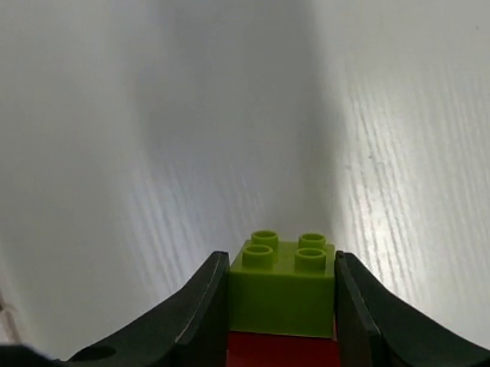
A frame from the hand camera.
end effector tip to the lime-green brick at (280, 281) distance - 1.9 centimeters
